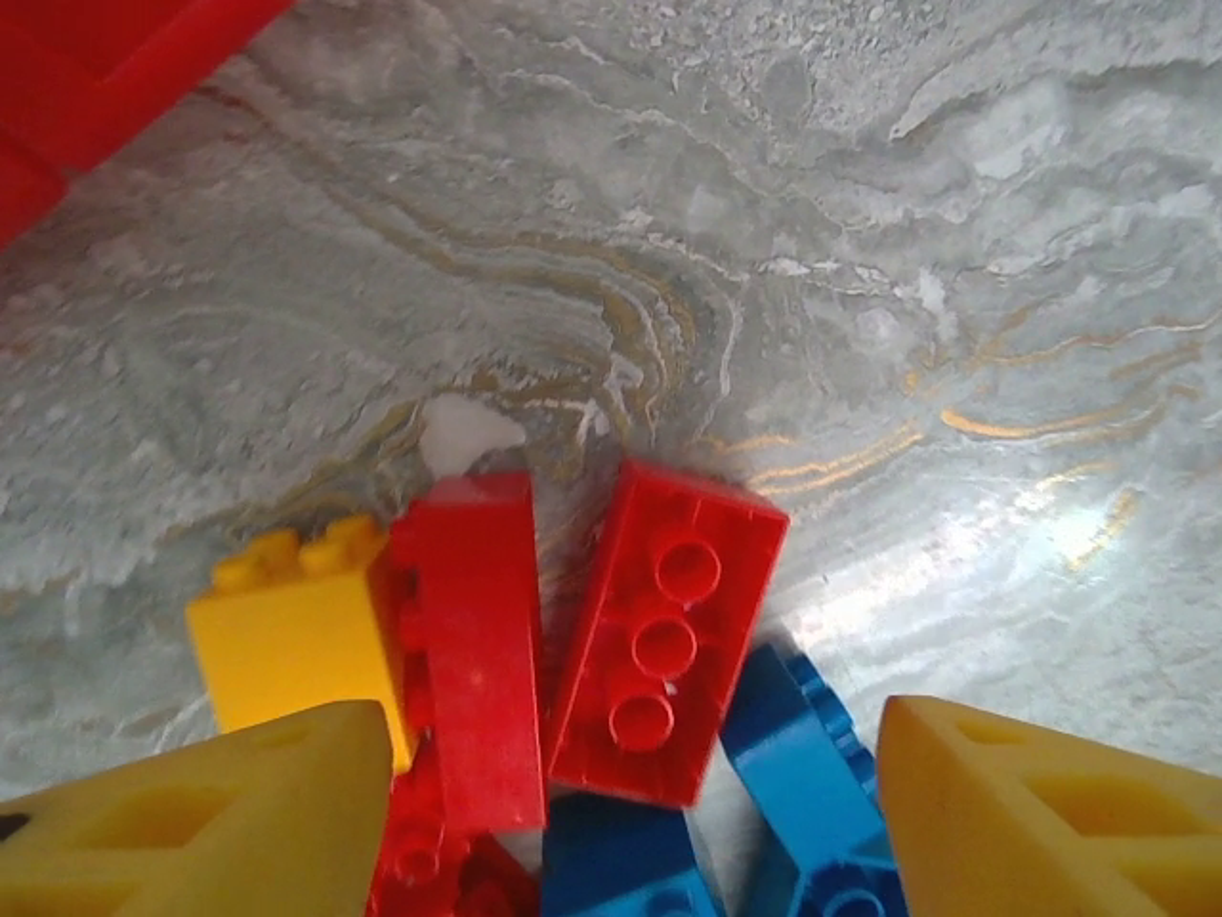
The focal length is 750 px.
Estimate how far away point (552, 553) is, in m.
0.16
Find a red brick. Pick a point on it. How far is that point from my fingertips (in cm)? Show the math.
Where the fingertips would meet: at (630, 741), depth ≈ 9.3 cm
Red brick: at (669, 652), depth ≈ 14.8 cm
Ahead = object depth − fingertip depth = 14.8 − 9.3 = 5.5 cm
Right of the fingertips ≈ 0.8 cm
Down from the fingertips ≈ 0.3 cm
Total distance = √(ahead² + right² + down²) = √(5.5² + 0.8² + 0.3²) = 5.6 cm
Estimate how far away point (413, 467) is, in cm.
15.9
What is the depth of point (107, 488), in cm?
15.5
